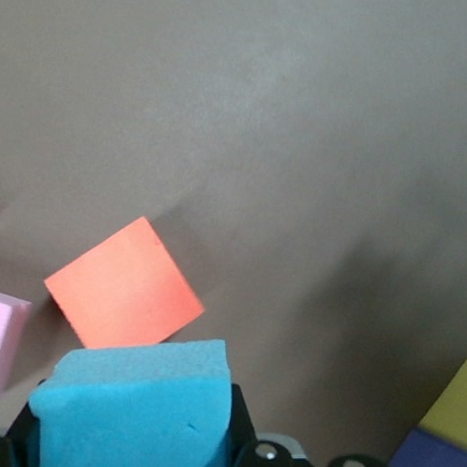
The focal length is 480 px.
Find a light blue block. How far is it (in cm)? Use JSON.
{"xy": [131, 432], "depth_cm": 12.4}
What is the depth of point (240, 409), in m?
0.138
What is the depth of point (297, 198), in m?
0.322
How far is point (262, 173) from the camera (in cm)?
32.1
